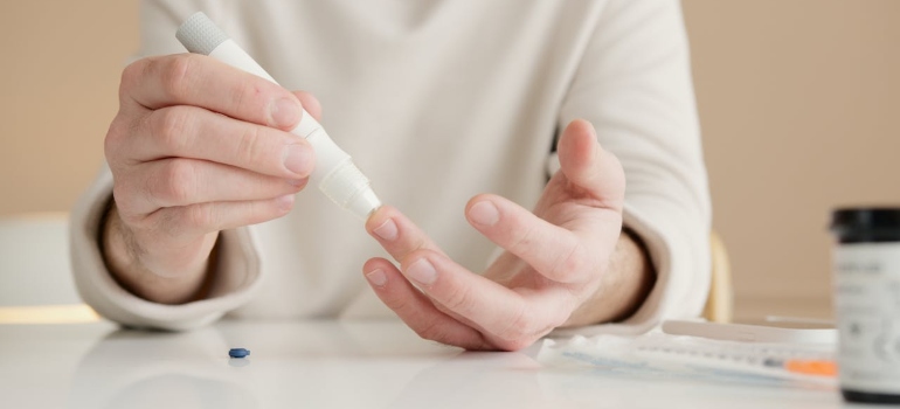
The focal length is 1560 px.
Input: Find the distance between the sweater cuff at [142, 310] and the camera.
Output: 70.6 cm from the camera.
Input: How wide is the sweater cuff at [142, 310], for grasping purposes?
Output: It measures about 8.5 cm.
